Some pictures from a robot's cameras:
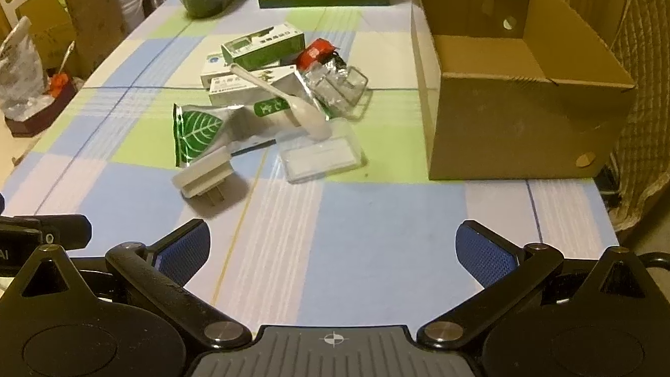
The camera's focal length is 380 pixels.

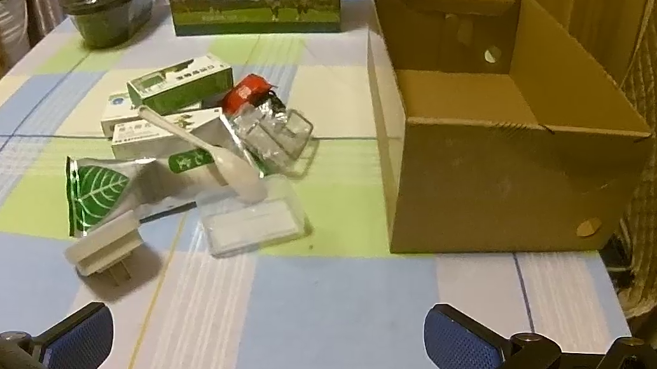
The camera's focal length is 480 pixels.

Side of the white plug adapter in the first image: left.
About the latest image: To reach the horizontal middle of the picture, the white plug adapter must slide right.
